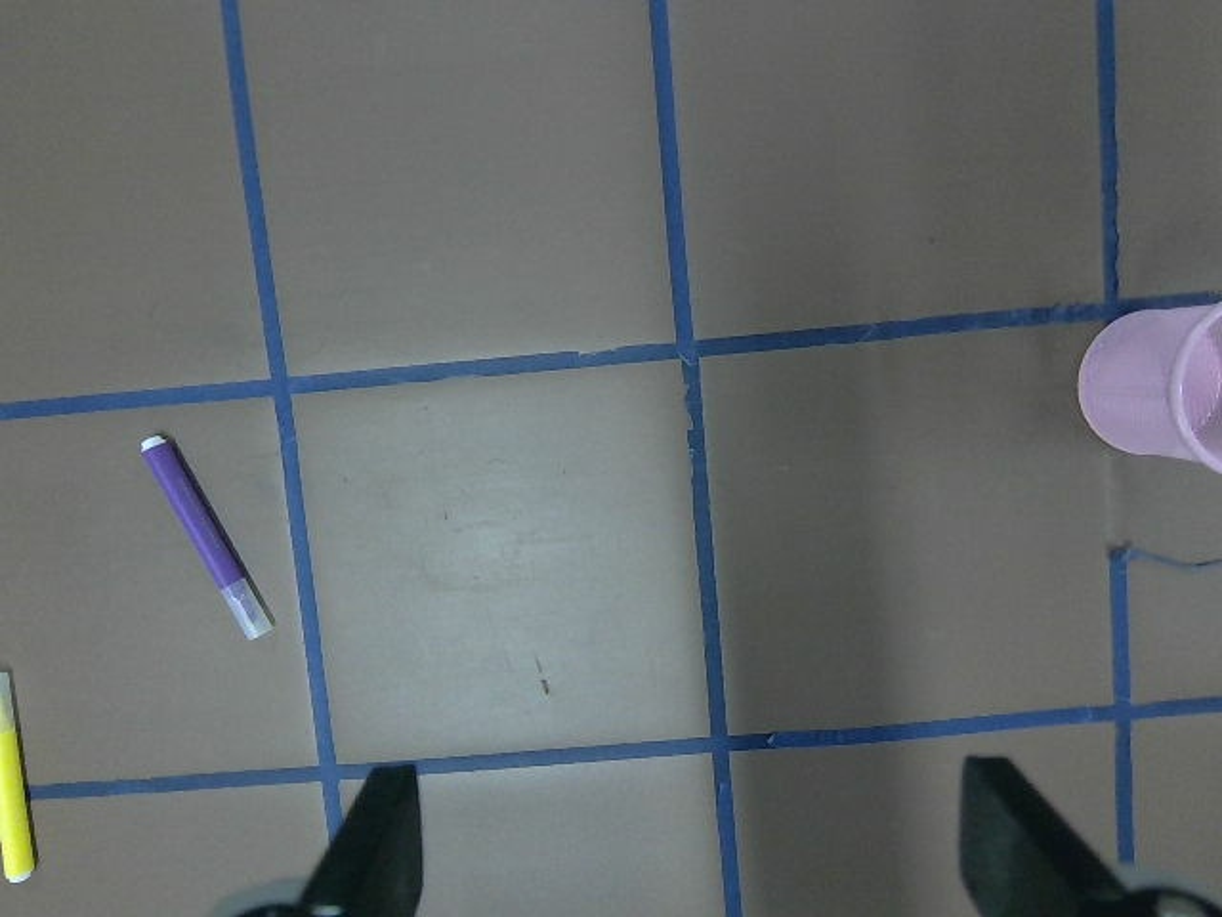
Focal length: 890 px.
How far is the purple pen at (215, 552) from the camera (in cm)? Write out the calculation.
Real size ≈ 13.3 cm
Edge pixels: (151, 438), (261, 634)
Apparent size = sqrt((261 - 151)^2 + (634 - 438)^2) = 225 px
Depth = focal length * real size / apparent size = 890 * 13.3 / 225 = 52.6 cm
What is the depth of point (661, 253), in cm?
50.7
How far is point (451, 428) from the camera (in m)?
0.523
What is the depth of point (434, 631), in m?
0.537
